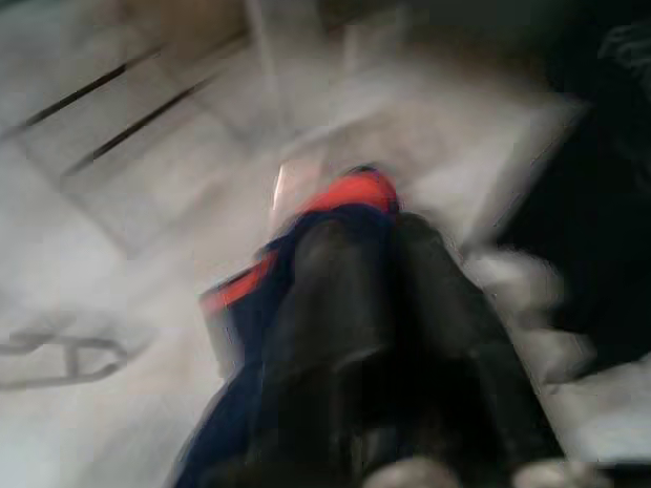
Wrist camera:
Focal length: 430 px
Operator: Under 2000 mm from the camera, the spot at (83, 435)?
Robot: yes
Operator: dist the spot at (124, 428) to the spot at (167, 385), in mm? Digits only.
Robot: 101
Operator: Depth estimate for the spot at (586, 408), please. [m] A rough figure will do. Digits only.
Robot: 0.82
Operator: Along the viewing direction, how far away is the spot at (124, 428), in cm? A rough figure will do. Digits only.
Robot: 78
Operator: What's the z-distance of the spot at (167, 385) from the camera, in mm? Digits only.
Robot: 816
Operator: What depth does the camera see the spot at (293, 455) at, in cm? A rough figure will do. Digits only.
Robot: 6
